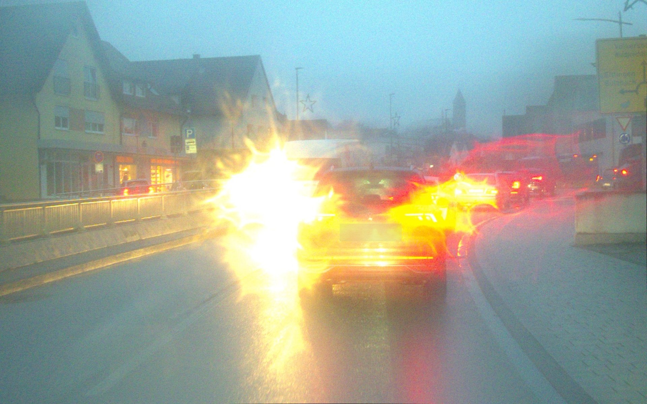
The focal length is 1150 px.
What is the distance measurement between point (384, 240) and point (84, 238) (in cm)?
1015

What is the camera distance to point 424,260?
13.0 meters

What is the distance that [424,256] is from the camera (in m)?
13.0

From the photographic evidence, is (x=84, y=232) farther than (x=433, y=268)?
Yes

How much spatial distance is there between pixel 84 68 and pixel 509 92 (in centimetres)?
5232

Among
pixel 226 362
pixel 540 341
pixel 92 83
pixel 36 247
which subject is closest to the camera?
pixel 226 362

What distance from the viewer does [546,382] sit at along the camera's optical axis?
8756 millimetres

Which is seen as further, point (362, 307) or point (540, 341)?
point (362, 307)

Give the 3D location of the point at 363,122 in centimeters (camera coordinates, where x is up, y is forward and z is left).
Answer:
(85, 1320, -48)

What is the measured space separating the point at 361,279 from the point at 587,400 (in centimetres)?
531

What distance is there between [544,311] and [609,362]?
10.7ft

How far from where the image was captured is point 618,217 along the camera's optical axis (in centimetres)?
2193

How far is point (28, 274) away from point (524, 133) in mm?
10135

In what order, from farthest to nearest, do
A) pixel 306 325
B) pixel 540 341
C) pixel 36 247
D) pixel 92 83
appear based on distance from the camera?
pixel 92 83 > pixel 36 247 > pixel 306 325 > pixel 540 341

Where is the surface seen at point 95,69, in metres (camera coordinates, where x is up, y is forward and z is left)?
(8.12, 73.12, 14.29)

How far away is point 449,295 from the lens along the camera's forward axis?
1299 centimetres

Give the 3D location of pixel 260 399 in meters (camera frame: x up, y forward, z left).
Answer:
(-1.41, 8.11, 0.43)

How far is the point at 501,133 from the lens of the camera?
2301 centimetres

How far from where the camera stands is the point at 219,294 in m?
15.1

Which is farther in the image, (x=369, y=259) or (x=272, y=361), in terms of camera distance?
(x=369, y=259)

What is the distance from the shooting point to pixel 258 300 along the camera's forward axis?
14.3 m

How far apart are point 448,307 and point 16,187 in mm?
57425

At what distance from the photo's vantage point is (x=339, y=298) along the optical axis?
1315cm
